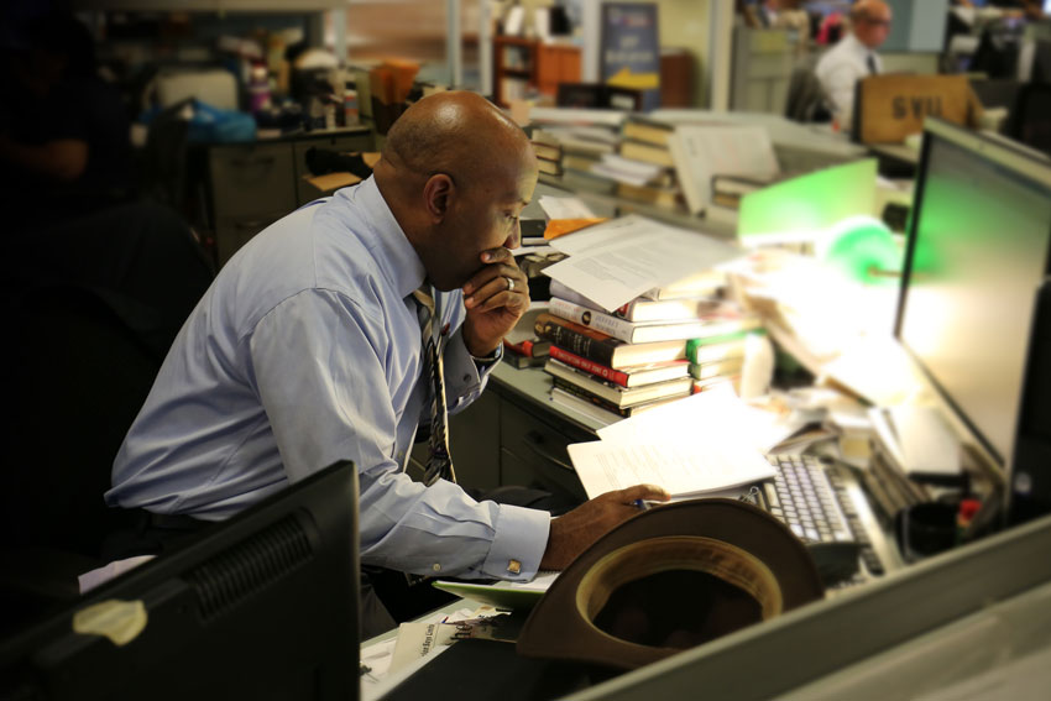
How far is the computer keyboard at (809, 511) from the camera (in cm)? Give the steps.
Endpoints: (772, 461), (883, 571)
Real span ≈ 17.8 cm
Apparent span = √((883 − 772)² + (571 − 461)²) = 156 px
Focal length ≈ 890 px
Depth = focal length × real span / apparent span = 890 × 17.8 / 156 = 101.6 cm
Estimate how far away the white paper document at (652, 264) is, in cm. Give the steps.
Endpoints: (543, 273), (738, 250)
Real span ≈ 29.1 cm
Apparent span = √((738 − 543)² + (273 − 250)²) = 196 px
Depth = focal length × real span / apparent span = 890 × 29.1 / 196 = 132.1 cm
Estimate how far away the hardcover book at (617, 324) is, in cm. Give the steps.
Endpoints: (548, 309), (704, 335)
Real span ≈ 24.2 cm
Apparent span = √((704 − 548)² + (335 − 309)²) = 158 px
Depth = focal length × real span / apparent span = 890 × 24.2 / 158 = 136.3 cm
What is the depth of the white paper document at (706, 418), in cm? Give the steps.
Endpoints: (599, 429), (781, 441)
Real span ≈ 26.6 cm
Apparent span = √((781 − 599)² + (441 − 429)²) = 182 px
Depth = focal length × real span / apparent span = 890 × 26.6 / 182 = 130.1 cm
